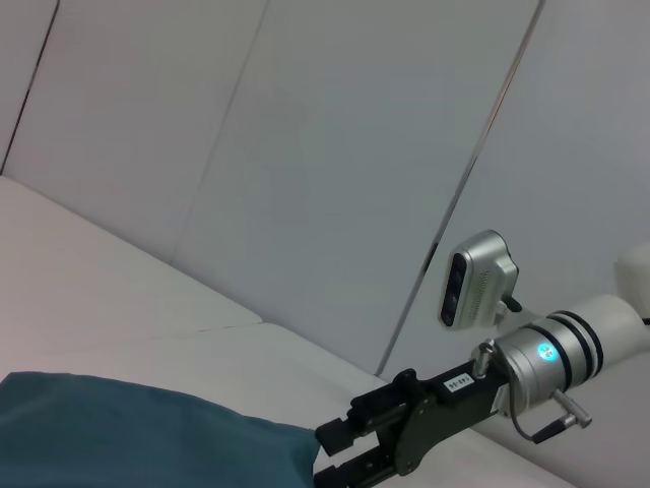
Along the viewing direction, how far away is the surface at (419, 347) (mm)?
Around 838 mm.
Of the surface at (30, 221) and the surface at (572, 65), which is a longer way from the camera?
The surface at (30, 221).
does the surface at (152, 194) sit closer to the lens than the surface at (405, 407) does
No.
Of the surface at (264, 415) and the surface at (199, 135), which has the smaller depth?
The surface at (264, 415).
